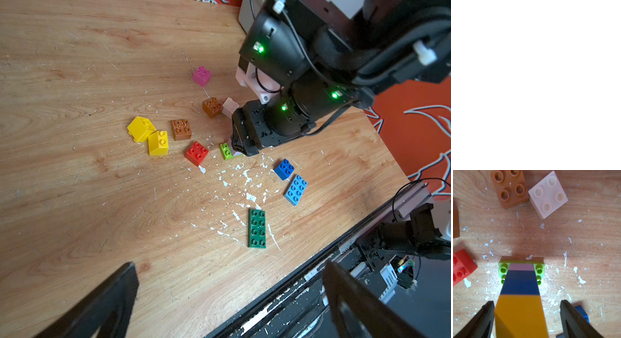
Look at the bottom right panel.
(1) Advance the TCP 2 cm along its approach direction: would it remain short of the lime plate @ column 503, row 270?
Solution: yes
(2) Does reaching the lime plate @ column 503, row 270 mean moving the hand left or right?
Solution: Left, no doubt.
